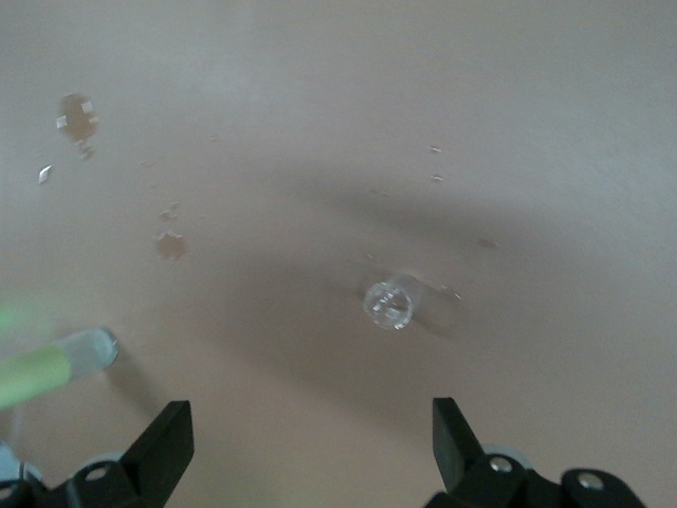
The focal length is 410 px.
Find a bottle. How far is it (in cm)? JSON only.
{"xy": [29, 375], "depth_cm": 58.5}
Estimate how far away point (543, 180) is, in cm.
40.3
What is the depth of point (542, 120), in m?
0.396
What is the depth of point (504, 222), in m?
0.424
